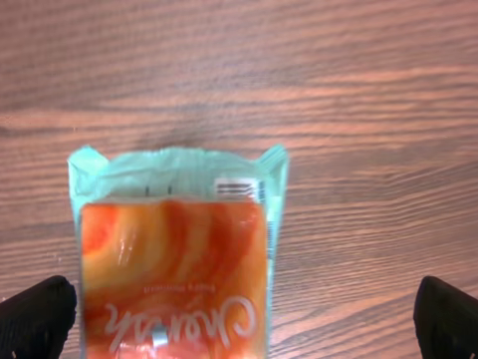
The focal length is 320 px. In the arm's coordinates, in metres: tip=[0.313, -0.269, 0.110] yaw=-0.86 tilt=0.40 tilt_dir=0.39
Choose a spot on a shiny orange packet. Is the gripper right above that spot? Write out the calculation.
Shiny orange packet: pixel (174, 252)
Spot straight below the gripper: (235, 295)
Offset right in the image ≈ -0.017 m
Offset up in the image ≈ 0.014 m
Image right, in the arm's axes = (cos(yaw), sin(yaw)) = (cos(-0.86), sin(-0.86)) = (0.652, -0.758)
Image up, in the arm's axes = (-sin(yaw), cos(yaw)) = (0.758, 0.652)
Move = offset right · image right + offset up · image up = -0.017 · (0.652, -0.758) + 0.014 · (0.758, 0.652) = (0.000, 0.022) m
Goal = tip + move = (0.313, -0.269) + (0.000, 0.022) = (0.313, -0.247) m
Distance to move = √(0.000² + 0.022²) = 0.022 m
Lined up (within 0.02 m)? 0.022 ≥ 0.02, so no
